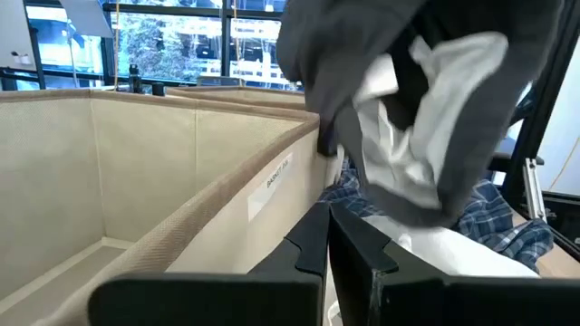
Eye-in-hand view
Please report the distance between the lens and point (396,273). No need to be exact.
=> 6 cm
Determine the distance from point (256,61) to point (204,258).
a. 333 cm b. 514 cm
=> a
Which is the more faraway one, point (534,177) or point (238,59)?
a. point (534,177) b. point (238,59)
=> b
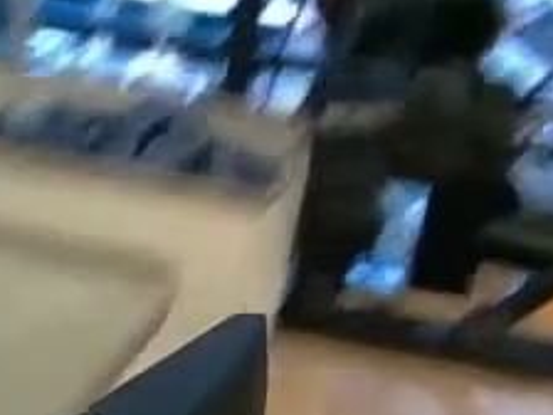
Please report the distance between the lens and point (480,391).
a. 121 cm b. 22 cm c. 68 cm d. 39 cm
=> c
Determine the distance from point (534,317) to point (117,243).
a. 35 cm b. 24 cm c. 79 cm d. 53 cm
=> d
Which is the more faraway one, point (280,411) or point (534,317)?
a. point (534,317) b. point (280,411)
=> a
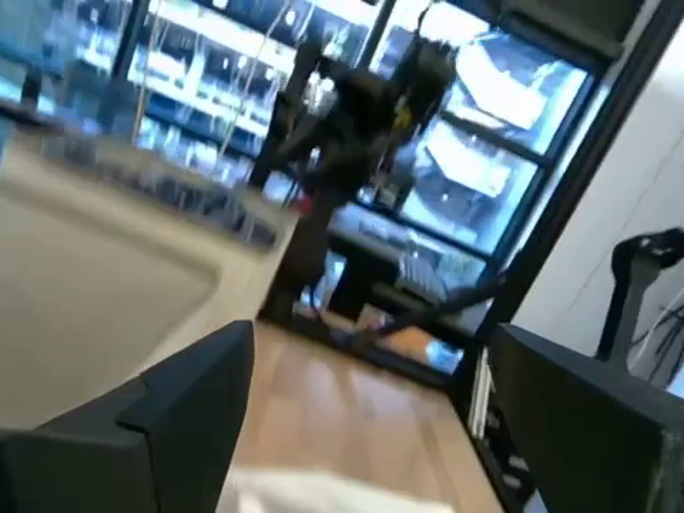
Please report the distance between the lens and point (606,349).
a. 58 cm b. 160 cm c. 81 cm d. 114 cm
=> c
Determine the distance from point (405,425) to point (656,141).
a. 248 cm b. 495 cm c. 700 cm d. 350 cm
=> a
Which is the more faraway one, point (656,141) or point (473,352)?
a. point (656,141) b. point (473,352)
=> a
